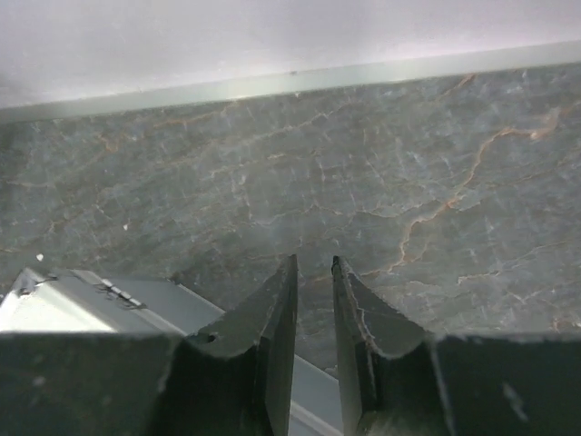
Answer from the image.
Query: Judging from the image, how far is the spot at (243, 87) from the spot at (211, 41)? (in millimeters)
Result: I'd say 54 millimeters.
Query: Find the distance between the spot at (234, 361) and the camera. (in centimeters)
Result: The spot at (234, 361) sits about 4.4 centimeters away.
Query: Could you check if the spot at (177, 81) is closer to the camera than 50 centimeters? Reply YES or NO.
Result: YES
